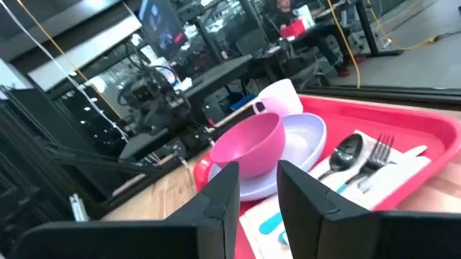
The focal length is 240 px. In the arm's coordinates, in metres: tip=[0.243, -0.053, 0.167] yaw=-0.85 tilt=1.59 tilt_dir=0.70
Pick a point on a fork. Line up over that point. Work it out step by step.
Fork: at (380, 151)
Going straight down, the gripper lands: below the image
Gap right in the image ≈ 0.124 m
Gap up in the image ≈ 0.194 m
Image right, in the arm's axes = (cos(yaw), sin(yaw)) = (cos(-0.85), sin(-0.85)) = (0.660, -0.751)
Image up, in the arm's axes = (-sin(yaw), cos(yaw)) = (0.751, 0.660)
Move = gap right · image right + gap up · image up = 0.124 · (0.660, -0.751) + 0.194 · (0.751, 0.660) = (0.228, 0.035) m
Target = tip + move = (0.243, -0.053) + (0.228, 0.035) = (0.471, -0.018) m
Length of the move = √(0.228² + 0.035²) = 0.231 m
Lined up before the move (within 0.02 m)? 0.231 ≥ 0.02, so no
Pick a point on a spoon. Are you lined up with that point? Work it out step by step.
Spoon: at (348, 153)
Going straight down, the gripper lands: below the image
Gap right in the image ≈ 0.089 m
Gap up in the image ≈ 0.215 m
Image right, in the arm's axes = (cos(yaw), sin(yaw)) = (cos(-0.85), sin(-0.85)) = (0.660, -0.751)
Image up, in the arm's axes = (-sin(yaw), cos(yaw)) = (0.751, 0.660)
Move = gap right · image right + gap up · image up = 0.089 · (0.660, -0.751) + 0.215 · (0.751, 0.660) = (0.220, 0.075) m
Target = tip + move = (0.243, -0.053) + (0.220, 0.075) = (0.463, 0.022) m
Length of the move = √(0.220² + 0.075²) = 0.232 m
Lined up (within 0.02 m)? 0.232 ≥ 0.02, so no
